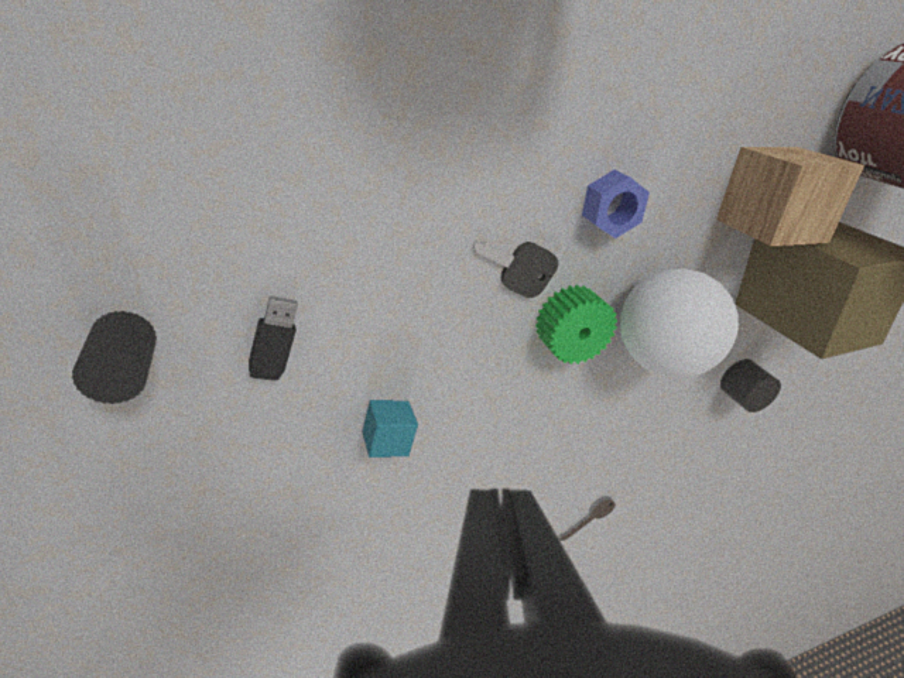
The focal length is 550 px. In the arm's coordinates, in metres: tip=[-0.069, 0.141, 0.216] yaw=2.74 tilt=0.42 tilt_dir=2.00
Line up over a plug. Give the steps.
Plug: pixel (273, 339)
Spot straight below the gripper: (361, 224)
Gap right in the picture ≈ -0.043 m
Gap up in the picture ≈ -0.047 m
Picture right, in the arm's axes = (cos(yaw), sin(yaw)) = (cos(2.74), sin(2.74)) = (-0.920, 0.391)
Picture up, in the arm's axes = (-sin(yaw), cos(yaw)) = (-0.391, -0.920)
Move = gap right · picture right + gap up · picture up = -0.043 · (-0.920, 0.391) + (-0.047) · (-0.391, -0.920) = (0.058, 0.026) m
New position = tip + move = (-0.069, 0.141) + (0.058, 0.026) = (-0.011, 0.167) m
Distance to move = √(0.058² + 0.026²) = 0.064 m
Lined up before the move (within 0.02 m)? 0.064 ≥ 0.02, so no
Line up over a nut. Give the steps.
Nut: pixel (626, 208)
Spot straight below the gripper: (361, 224)
Gap right in the picture ≈ 0.128 m
Gap up in the picture ≈ -0.003 m
Picture right, in the arm's axes = (cos(yaw), sin(yaw)) = (cos(2.74), sin(2.74)) = (-0.920, 0.391)
Picture up, in the arm's axes = (-sin(yaw), cos(yaw)) = (-0.391, -0.920)
Move = gap right · picture right + gap up · picture up = 0.128 · (-0.920, 0.391) + (-0.003) · (-0.391, -0.920) = (-0.117, 0.053) m
New position = tip + move = (-0.069, 0.141) + (-0.117, 0.053) = (-0.186, 0.194) m
Distance to move = √((-0.117)² + 0.053²) = 0.128 m
Lined up before the move (within 0.02 m)? 0.128 ≥ 0.02, so no
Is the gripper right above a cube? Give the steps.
Cube: pixel (389, 428)
Spot straight below the gripper: (361, 224)
Gap right in the picture ≈ 0.003 m
Gap up in the picture ≈ -0.097 m
Picture right, in the arm's axes = (cos(yaw), sin(yaw)) = (cos(2.74), sin(2.74)) = (-0.920, 0.391)
Picture up, in the arm's axes = (-sin(yaw), cos(yaw)) = (-0.391, -0.920)
Move = gap right · picture right + gap up · picture up = 0.003 · (-0.920, 0.391) + (-0.097) · (-0.391, -0.920) = (0.035, 0.090) m
New position = tip + move = (-0.069, 0.141) + (0.035, 0.090) = (-0.034, 0.231) m
Distance to move = √(0.035² + 0.090²) = 0.097 m
Lined up (within 0.02 m)? 0.097 ≥ 0.02, so no
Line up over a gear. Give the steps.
Gear: pixel (575, 324)
Spot straight below the gripper: (361, 224)
Gap right in the picture ≈ 0.102 m
Gap up in the picture ≈ -0.057 m
Picture right, in the arm's axes = (cos(yaw), sin(yaw)) = (cos(2.74), sin(2.74)) = (-0.920, 0.391)
Picture up, in the arm's axes = (-sin(yaw), cos(yaw)) = (-0.391, -0.920)
Move = gap right · picture right + gap up · picture up = 0.102 · (-0.920, 0.391) + (-0.057) · (-0.391, -0.920) = (-0.072, 0.092) m
New position = tip + move = (-0.069, 0.141) + (-0.072, 0.092) = (-0.141, 0.233) m
Distance to move = √((-0.072)² + 0.092²) = 0.117 m
Lined up before the move (within 0.02 m)? 0.117 ≥ 0.02, so no
